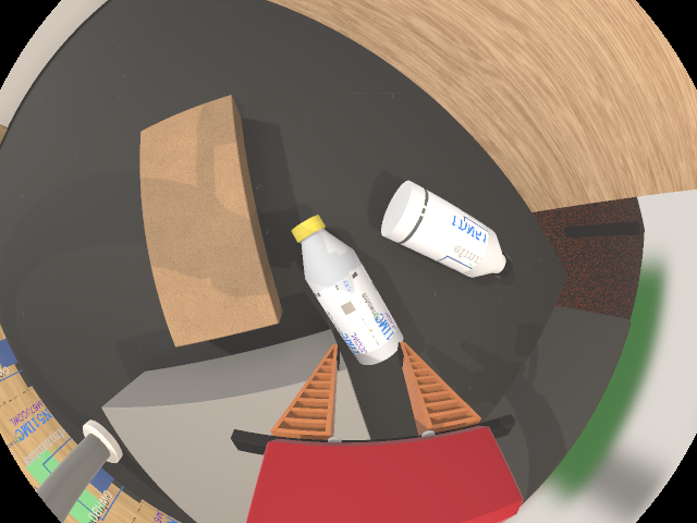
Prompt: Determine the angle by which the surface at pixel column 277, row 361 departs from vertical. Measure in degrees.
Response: ~0°

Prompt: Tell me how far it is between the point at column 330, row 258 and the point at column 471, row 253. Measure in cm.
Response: ~14.0 centimeters

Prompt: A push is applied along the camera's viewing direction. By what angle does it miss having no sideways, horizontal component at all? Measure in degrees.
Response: ~11°

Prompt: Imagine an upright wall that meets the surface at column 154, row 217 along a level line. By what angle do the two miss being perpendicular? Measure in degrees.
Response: ~0°

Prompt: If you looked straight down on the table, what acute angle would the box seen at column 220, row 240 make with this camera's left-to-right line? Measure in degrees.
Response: ~75°

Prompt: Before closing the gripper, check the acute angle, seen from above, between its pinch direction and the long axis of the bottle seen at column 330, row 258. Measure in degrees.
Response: ~60°

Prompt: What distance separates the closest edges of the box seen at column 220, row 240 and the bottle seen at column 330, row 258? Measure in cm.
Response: ~3.1 centimeters

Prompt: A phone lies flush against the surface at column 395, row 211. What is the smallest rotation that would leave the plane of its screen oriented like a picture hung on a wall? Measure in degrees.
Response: ~0°

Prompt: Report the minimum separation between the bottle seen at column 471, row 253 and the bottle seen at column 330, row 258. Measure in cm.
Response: ~3.3 centimeters

